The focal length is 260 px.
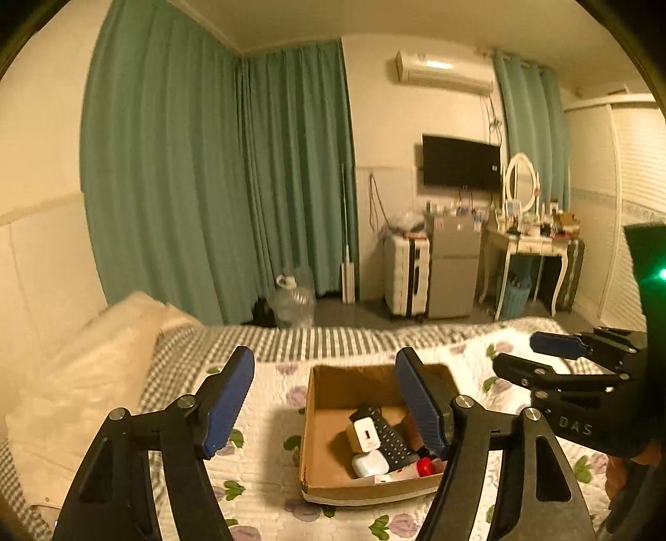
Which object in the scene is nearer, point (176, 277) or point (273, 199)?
point (176, 277)

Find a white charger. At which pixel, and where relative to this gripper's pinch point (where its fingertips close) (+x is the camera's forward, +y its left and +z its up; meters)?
(366,435), offset (0.180, -0.061, -0.176)

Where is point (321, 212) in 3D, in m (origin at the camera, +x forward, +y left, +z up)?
(2.162, 0.018, 0.625)

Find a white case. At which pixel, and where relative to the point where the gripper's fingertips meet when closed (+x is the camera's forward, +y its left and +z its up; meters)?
(369, 464), offset (0.163, -0.066, -0.219)

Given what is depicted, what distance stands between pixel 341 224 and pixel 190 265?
52.30 inches

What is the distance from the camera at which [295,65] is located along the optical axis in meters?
1.653

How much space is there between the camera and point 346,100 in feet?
5.640

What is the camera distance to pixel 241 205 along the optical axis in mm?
1983

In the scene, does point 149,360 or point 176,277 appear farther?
point 176,277

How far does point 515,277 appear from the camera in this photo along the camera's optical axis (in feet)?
5.867

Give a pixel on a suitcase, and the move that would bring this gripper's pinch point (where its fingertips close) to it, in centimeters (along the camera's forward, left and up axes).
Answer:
(406,275), offset (162.8, -59.3, 10.4)

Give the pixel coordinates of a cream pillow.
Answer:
(92, 366)

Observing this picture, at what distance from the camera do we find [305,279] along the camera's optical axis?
7.004ft

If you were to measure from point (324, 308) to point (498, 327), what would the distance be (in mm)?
1786

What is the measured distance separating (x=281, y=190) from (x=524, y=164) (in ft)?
7.264

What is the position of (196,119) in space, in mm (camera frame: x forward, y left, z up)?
(1226, 803, 1047)

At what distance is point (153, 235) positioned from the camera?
1024mm

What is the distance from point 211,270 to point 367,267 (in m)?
1.305

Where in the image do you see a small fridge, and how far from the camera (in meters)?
(456, 266), 1.721 meters

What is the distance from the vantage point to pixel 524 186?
1614 mm

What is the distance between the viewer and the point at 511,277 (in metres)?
1.799

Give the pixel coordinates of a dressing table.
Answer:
[529,246]

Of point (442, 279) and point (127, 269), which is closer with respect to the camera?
point (127, 269)
